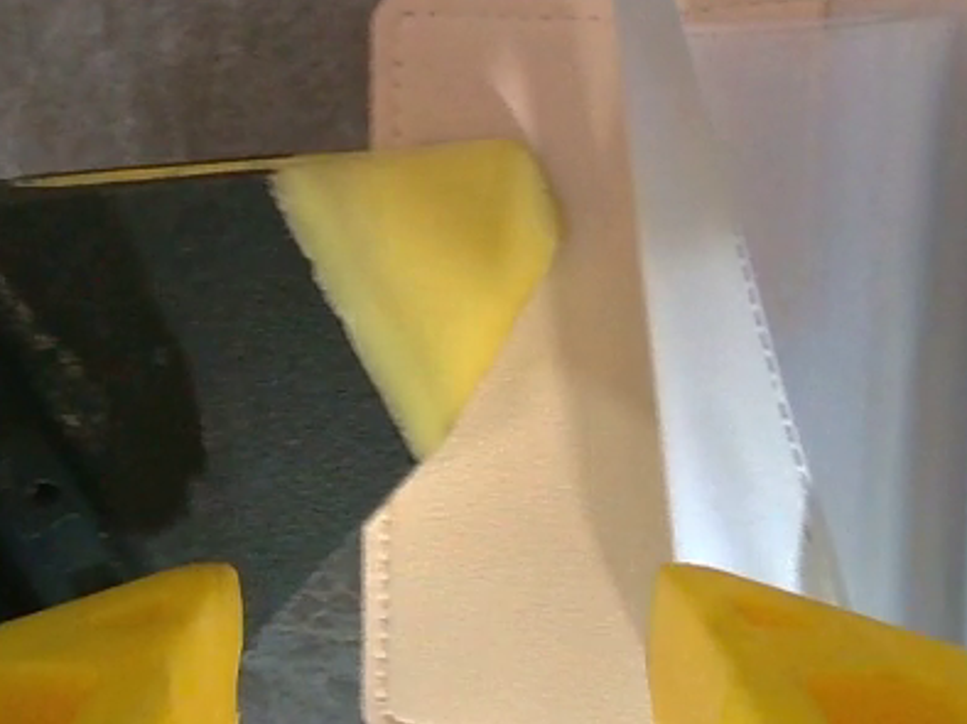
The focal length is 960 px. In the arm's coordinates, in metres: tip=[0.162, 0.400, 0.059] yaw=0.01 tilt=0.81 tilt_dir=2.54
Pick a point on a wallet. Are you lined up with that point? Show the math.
Wallet: at (514, 558)
Where the gripper would land if lowered vertically: (657, 511)
Offset right in the picture: about -0.023 m
Offset up in the picture: about -0.011 m
Picture right, in the arm's axes = (cos(yaw), sin(yaw)) = (cos(0.01), sin(0.01)) = (1.000, 0.010)
Picture up, in the arm's axes = (-sin(yaw), cos(yaw)) = (-0.010, 1.000)
Move = offset right * picture right + offset up * picture up = -0.023 * (1.000, 0.010) + (-0.011) * (-0.010, 1.000) = (-0.023, -0.011) m
Target = tip + move = (0.162, 0.400) + (-0.023, -0.011) = (0.139, 0.389) m
Distance to move = sqrt((-0.023)^2 + (-0.011)^2) = 0.025 m
Lined up (within 0.02 m)? 0.025 >= 0.02, so no
